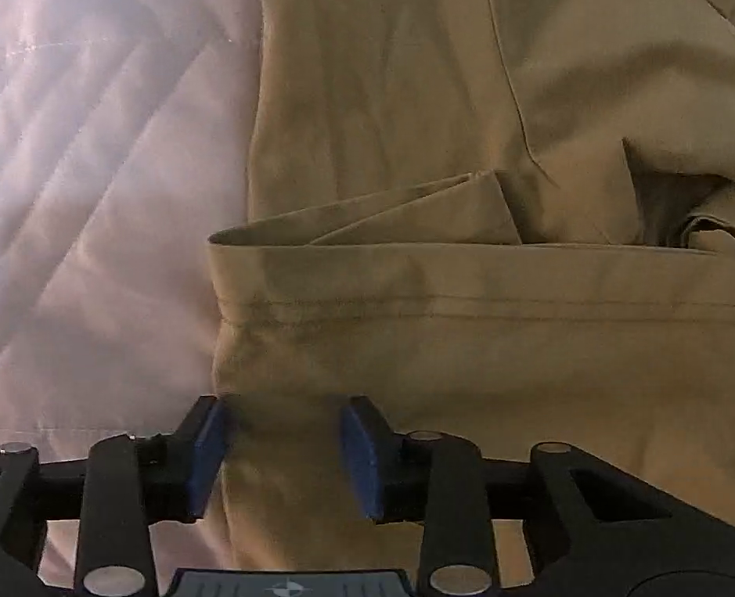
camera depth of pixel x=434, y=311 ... 13.8 cm
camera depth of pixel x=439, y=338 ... 13.9 cm
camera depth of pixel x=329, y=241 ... 13.7 cm
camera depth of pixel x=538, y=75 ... 14.8 cm
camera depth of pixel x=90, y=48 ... 14.4 cm
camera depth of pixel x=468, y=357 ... 14.0 cm
